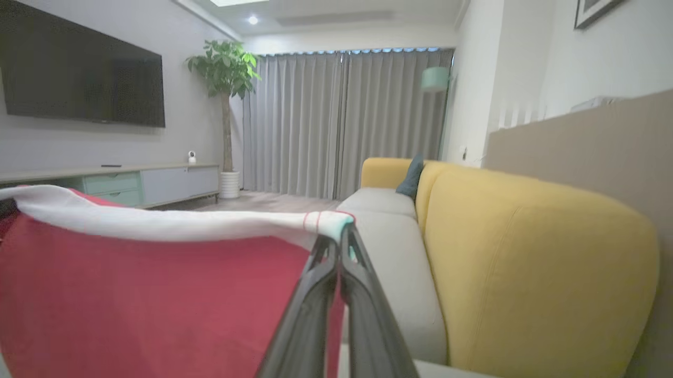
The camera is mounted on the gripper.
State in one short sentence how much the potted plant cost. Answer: The photo can't show what the plant cost.
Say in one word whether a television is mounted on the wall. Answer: Yes
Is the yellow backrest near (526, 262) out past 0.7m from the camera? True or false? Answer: False
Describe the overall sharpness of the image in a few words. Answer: Slightly soft and hazy
